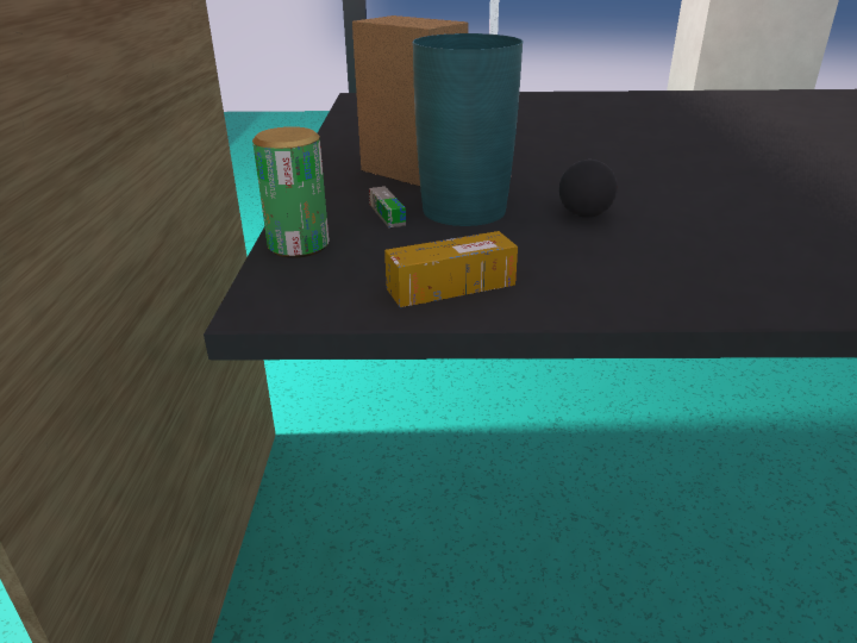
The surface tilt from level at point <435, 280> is 90 degrees.
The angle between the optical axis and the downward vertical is 59 degrees.
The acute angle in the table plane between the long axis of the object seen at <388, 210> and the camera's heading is 20 degrees.
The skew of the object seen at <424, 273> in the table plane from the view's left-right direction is 21 degrees.
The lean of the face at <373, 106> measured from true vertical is 0 degrees.
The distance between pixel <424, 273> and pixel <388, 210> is 18.4 cm.
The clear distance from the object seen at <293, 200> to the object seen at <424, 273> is 11.1 cm.
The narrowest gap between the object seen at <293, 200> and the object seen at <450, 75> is 12.1 cm.
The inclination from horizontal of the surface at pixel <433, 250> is 0 degrees.
